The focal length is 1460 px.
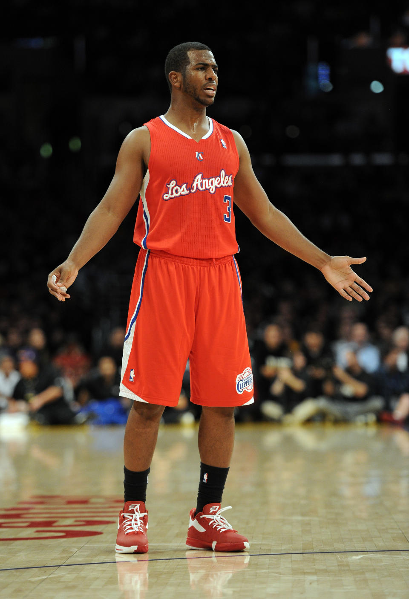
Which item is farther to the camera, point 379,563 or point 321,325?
point 321,325

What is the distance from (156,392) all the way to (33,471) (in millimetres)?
4874

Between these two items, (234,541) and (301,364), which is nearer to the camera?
(234,541)

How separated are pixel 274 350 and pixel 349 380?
125 cm

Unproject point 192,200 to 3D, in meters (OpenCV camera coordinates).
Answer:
(-0.05, -0.38, 5.59)

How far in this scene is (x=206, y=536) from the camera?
18.3ft

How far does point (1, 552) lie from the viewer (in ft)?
17.6

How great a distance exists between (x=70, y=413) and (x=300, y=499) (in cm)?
1103

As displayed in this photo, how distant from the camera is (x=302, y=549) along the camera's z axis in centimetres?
537

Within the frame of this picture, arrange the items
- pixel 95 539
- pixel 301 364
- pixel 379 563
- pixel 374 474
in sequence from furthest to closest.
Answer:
pixel 301 364, pixel 374 474, pixel 95 539, pixel 379 563

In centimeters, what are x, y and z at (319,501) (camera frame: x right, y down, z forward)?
(59, 104, 751)

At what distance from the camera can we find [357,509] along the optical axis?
23.1ft

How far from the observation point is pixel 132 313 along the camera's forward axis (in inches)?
223

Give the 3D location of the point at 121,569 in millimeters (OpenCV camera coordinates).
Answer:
(-277, 902, 4863)

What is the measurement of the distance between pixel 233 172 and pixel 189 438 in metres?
9.20

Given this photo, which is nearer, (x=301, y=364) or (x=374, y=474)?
(x=374, y=474)

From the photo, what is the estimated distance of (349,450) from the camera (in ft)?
40.3

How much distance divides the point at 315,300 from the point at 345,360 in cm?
666

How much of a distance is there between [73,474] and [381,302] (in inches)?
621

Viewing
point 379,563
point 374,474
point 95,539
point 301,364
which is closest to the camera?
point 379,563

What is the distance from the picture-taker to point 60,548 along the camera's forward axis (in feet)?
18.1

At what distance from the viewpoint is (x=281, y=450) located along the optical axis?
12.6 meters

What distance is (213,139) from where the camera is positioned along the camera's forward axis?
5.80 metres
